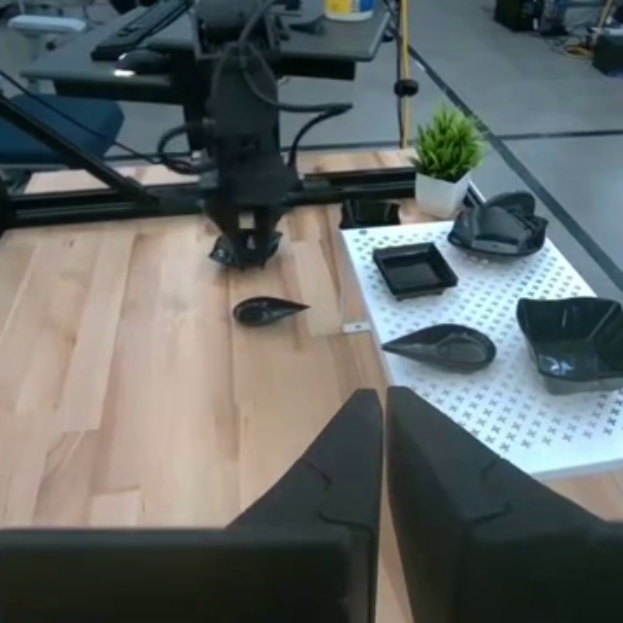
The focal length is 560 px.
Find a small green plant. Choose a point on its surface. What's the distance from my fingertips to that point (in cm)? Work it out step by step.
Where the fingertips would meet: pixel (386, 410), depth ≈ 10.9 cm
Small green plant: pixel (449, 139), depth ≈ 81.0 cm
Forward = object depth - fingertip depth = 81.0 - 10.9 = 70.1 cm
Right of the fingertips ≈ 16.0 cm
Down from the fingertips ≈ -27.3 cm
Distance = √(forward² + right² + down²) = √(70.1² + 16.0² + (-27.3)²) = 76.9 cm
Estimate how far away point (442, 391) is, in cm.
43.3
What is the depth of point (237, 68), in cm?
50.8
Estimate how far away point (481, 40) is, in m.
4.620
